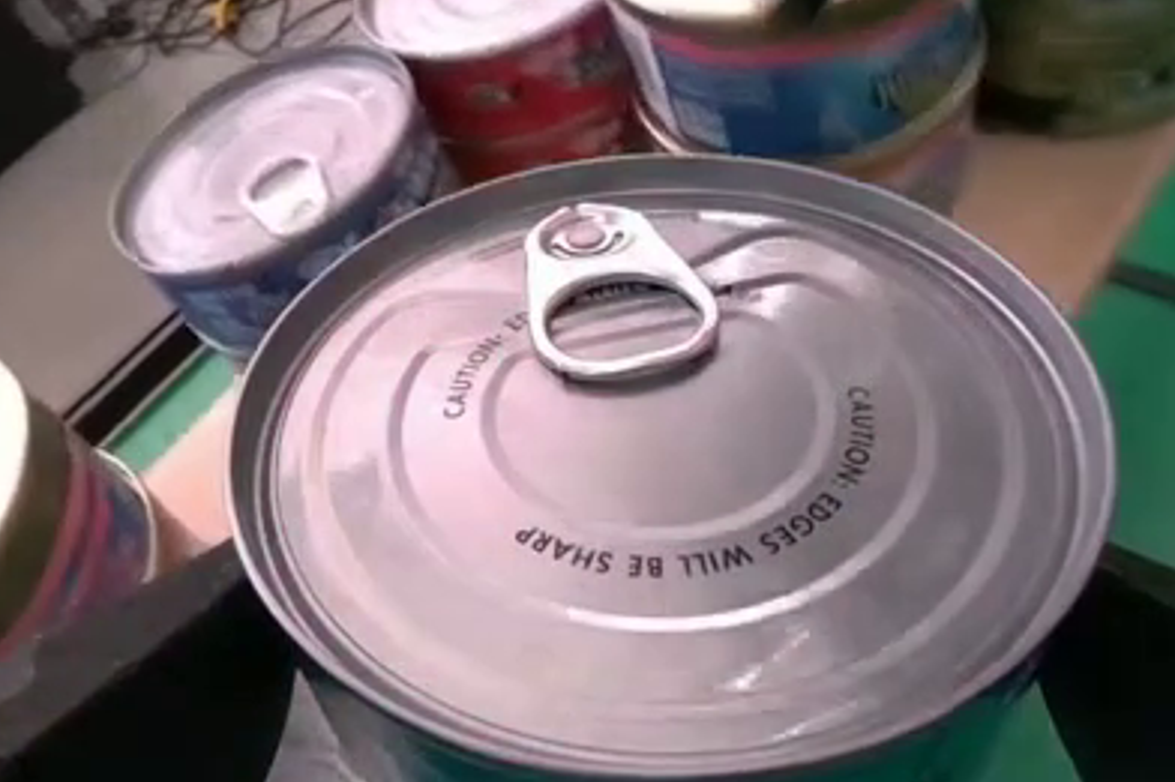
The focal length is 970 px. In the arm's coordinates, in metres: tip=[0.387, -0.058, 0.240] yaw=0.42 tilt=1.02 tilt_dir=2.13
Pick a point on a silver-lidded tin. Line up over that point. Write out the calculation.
Silver-lidded tin: at (663, 447)
Going straight down, the gripper lands at: (667, 564)
Offset right in the image: about 0.004 m
Offset up in the image: about -0.003 m
Image right, in the arm's axes = (cos(yaw), sin(yaw)) = (cos(0.42), sin(0.42)) = (0.913, 0.408)
Image up, in the arm's axes = (-sin(yaw), cos(yaw)) = (-0.408, 0.913)
Move = offset right * image right + offset up * image up = 0.004 * (0.913, 0.408) + (-0.003) * (-0.408, 0.913) = (0.005, -0.001) m
Goal = tip + move = (0.387, -0.058) + (0.005, -0.001) = (0.392, -0.059) m
Length of the move = sqrt(0.005^2 + (-0.001)^2) = 0.005 m
Lined up before the move (within 0.02 m)? 0.005 < 0.02, so yes
